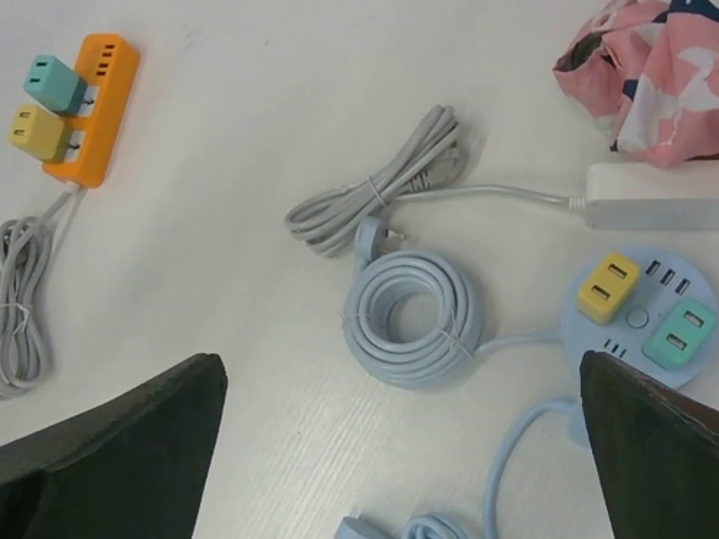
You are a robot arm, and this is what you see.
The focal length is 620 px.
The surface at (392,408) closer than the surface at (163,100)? Yes.
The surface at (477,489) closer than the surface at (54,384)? Yes.
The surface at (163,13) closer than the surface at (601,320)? No.
